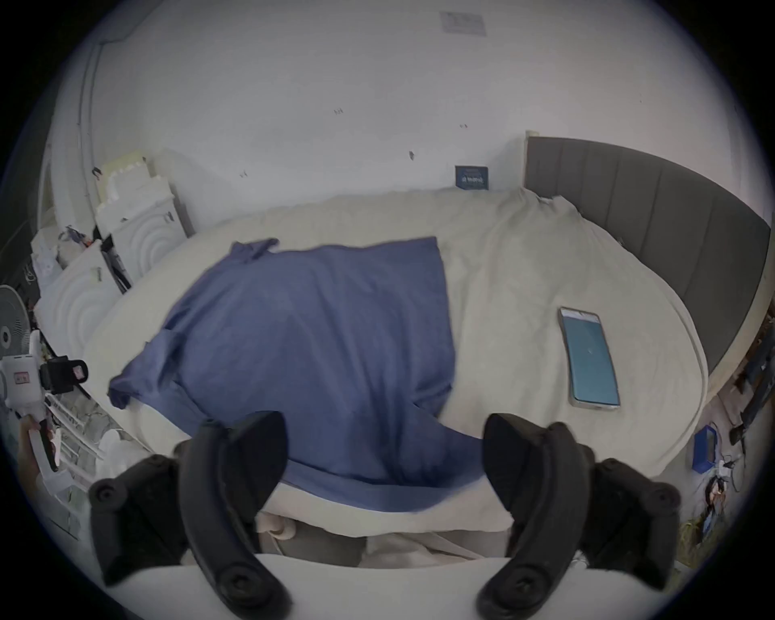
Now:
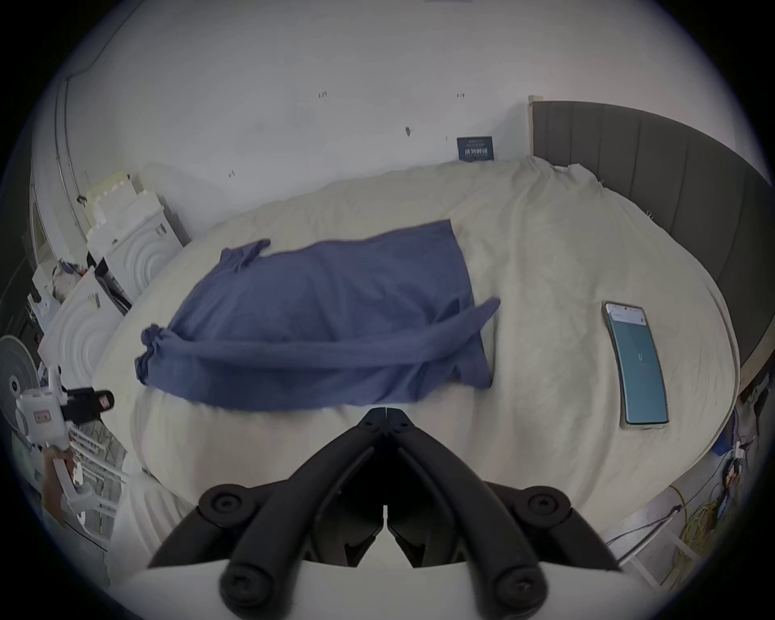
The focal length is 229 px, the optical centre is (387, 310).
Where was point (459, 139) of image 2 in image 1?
[457, 167]
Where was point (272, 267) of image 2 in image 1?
[280, 262]
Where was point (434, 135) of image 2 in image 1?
[435, 161]
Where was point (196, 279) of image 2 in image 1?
[203, 267]
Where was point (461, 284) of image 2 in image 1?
[439, 287]
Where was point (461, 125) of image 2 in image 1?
[461, 154]
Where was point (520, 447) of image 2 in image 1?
[476, 406]
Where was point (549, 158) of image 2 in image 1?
[536, 190]
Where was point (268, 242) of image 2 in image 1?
[276, 241]
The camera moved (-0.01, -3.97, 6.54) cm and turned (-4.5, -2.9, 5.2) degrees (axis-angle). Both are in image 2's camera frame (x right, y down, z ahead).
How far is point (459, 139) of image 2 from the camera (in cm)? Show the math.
Same point in image 1: (457, 167)
Lens distortion: too large to triangulate
Depth by eye ≈ 84.7 cm
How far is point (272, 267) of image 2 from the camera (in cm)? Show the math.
Same point in image 1: (280, 262)
Lens distortion: too large to triangulate
Depth by eye ≈ 41.7 cm
